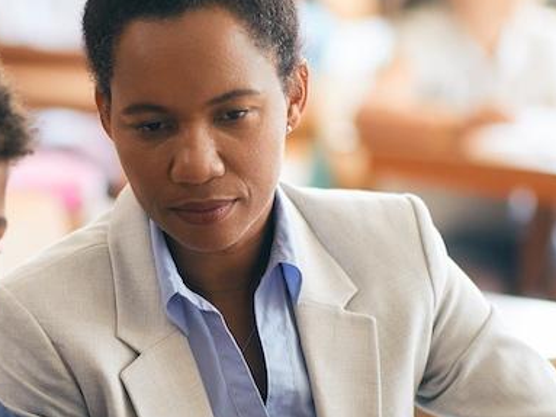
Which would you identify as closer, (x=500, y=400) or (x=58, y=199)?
(x=500, y=400)

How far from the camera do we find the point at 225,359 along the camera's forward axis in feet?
5.88

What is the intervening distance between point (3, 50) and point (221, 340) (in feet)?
10.9

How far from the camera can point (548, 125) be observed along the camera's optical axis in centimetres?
482

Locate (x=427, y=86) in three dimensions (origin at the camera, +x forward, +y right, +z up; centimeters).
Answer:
(518, 37, 30)

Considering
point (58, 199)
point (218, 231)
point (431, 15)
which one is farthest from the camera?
point (431, 15)

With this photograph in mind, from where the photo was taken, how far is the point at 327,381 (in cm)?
180

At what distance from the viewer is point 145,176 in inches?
67.0

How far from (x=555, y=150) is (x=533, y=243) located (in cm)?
94

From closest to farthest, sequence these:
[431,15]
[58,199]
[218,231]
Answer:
[218,231]
[58,199]
[431,15]

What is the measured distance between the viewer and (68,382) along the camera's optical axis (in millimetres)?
1724

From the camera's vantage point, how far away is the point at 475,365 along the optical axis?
187 cm

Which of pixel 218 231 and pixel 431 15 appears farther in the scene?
pixel 431 15

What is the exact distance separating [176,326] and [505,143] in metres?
2.93

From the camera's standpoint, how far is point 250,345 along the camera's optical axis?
183 centimetres

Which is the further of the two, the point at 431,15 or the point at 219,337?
the point at 431,15

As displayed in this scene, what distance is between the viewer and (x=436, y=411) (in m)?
1.92

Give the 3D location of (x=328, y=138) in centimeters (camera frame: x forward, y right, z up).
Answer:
(541, 13, 18)

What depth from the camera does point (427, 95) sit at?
17.0 feet

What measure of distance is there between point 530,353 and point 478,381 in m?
0.06

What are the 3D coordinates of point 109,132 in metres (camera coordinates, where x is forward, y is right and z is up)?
(1.75, -0.14, 0.06)

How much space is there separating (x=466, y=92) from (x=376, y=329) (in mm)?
3374

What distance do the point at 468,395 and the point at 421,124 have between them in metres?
2.90
